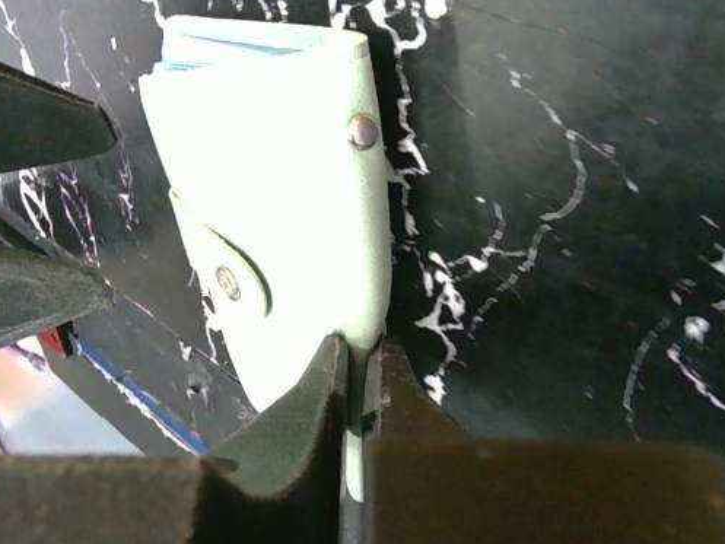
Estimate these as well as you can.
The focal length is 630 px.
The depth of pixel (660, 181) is 9.9 centimetres.
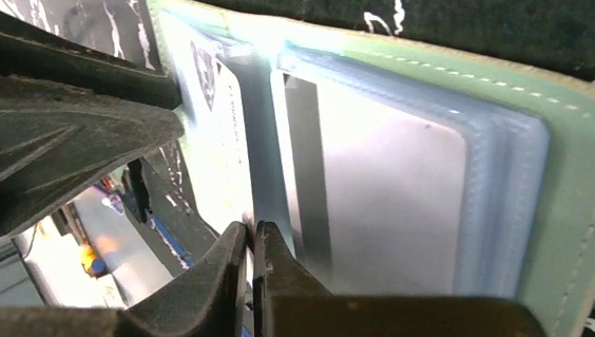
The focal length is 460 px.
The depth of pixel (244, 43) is 12.6 centimetres.
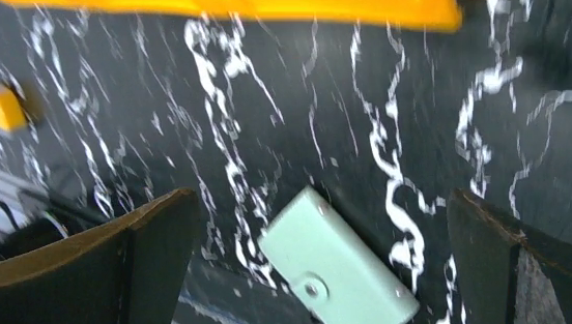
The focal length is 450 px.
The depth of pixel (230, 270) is 41.8 centimetres.
